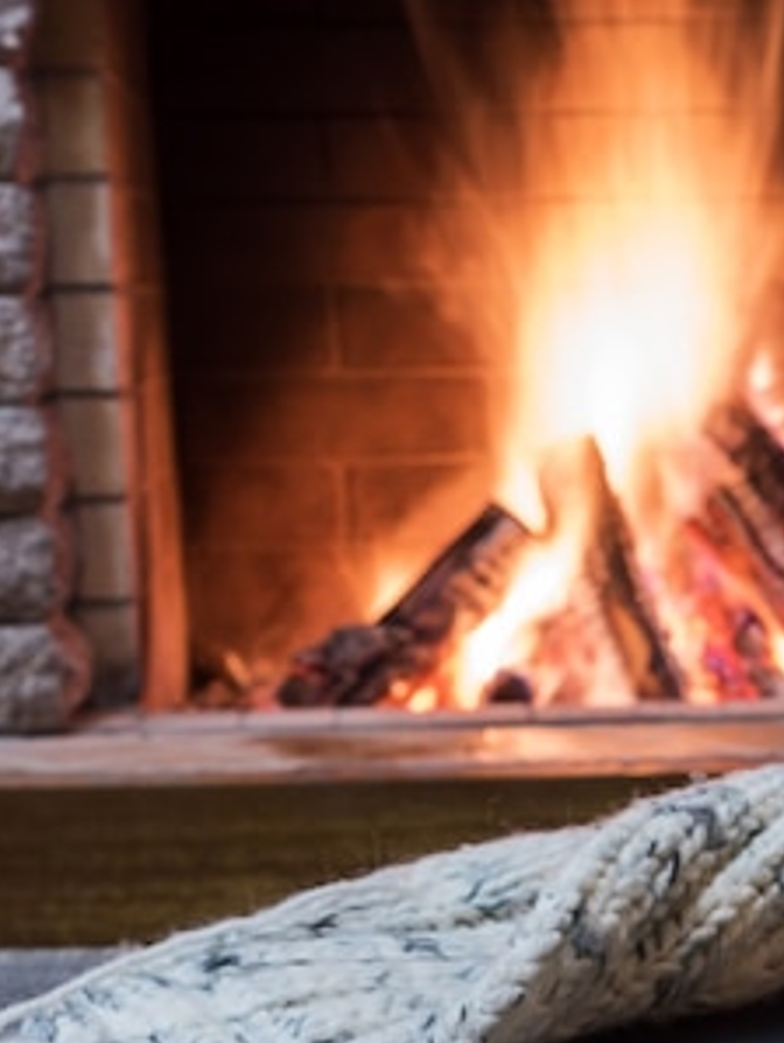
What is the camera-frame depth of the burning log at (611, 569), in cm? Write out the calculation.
Opposite edges: (559, 452), (656, 703)
Actual size across the line of sight ≈ 22.8 cm
Apparent size = √((656 - 559)² + (703 - 452)²) = 269 px
Focal length ≈ 2760 px
Distance from the camera = focal length · actual size / apparent size = 2760 · 22.8 / 269 = 233.9 cm
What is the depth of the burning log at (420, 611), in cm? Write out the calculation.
Opposite edges: (295, 709), (524, 526)
Actual size across the line of sight ≈ 24.8 cm
Apparent size = √((524 - 295)² + (709 - 526)²) = 293 px
Distance from the camera = focal length · actual size / apparent size = 2760 · 24.8 / 293 = 233.6 cm
